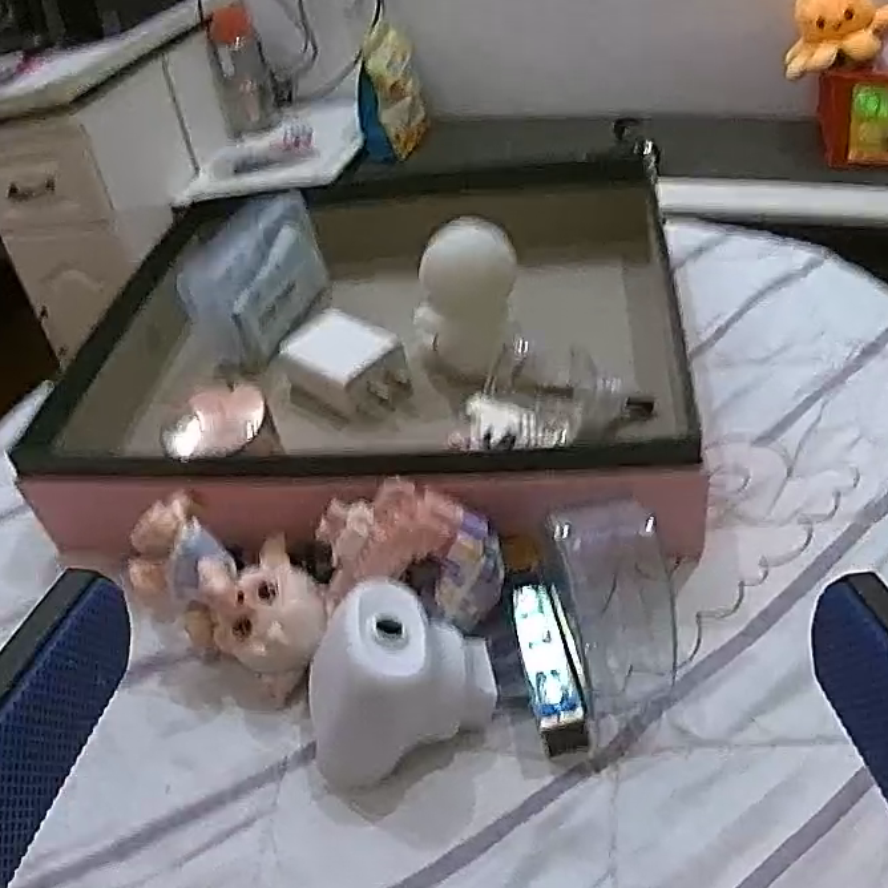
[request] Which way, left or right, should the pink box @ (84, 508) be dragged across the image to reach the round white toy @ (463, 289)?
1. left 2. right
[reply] 2
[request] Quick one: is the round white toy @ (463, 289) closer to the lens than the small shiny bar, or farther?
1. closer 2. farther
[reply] 2
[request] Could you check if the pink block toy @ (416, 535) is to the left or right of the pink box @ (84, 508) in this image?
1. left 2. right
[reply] 2
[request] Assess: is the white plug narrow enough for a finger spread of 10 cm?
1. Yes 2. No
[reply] 1
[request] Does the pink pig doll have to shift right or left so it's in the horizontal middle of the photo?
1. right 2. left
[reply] 1
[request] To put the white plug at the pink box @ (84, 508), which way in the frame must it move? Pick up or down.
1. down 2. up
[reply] 1
